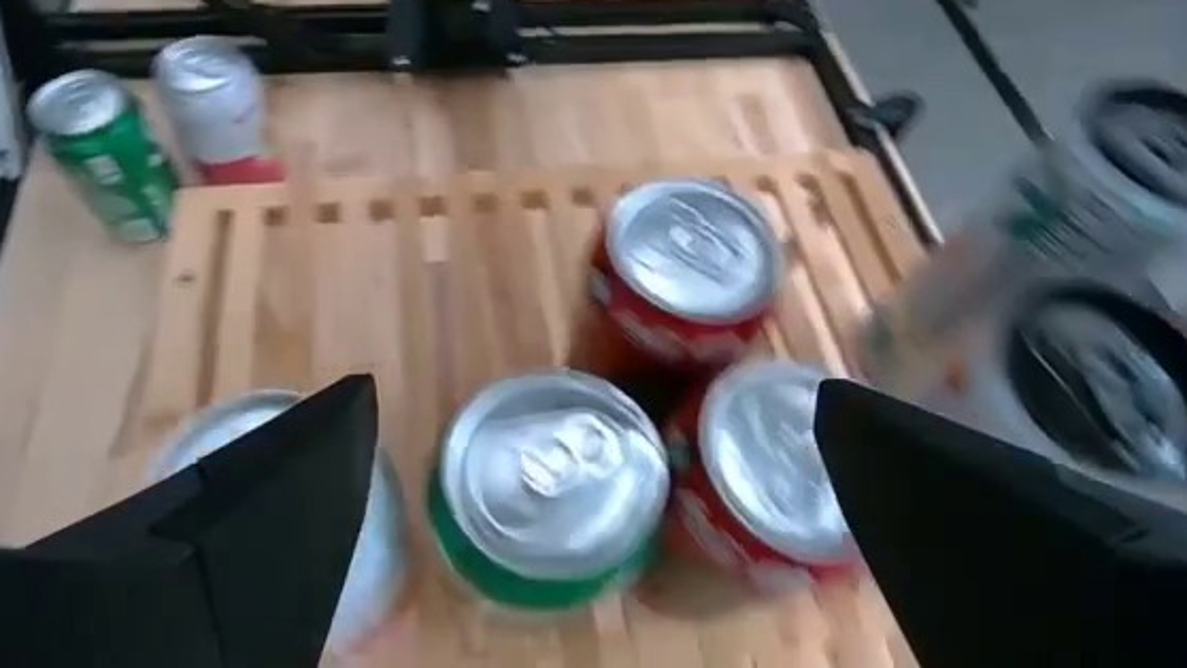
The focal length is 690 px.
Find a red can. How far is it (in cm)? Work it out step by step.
Position in the image: (756, 518)
Endpoints: (729, 371), (770, 593)
Apparent span = sqrt((770 - 729)**2 + (593 - 371)**2) = 226 px
Real span ~ 5.9 cm
Depth = focal length * real span / apparent span = 690 * 5.9 / 226 = 18.0 cm
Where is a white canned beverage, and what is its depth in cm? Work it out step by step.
Position in the image: (207, 75)
Endpoints: (173, 123), (262, 102)
Apparent span = sqrt((262 - 173)**2 + (123 - 102)**2) = 91 px
Real span ~ 6.0 cm
Depth = focal length * real span / apparent span = 690 * 6.0 / 91 = 45.5 cm
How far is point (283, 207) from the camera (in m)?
0.359
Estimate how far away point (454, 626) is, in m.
0.267
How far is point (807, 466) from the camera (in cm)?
18.5
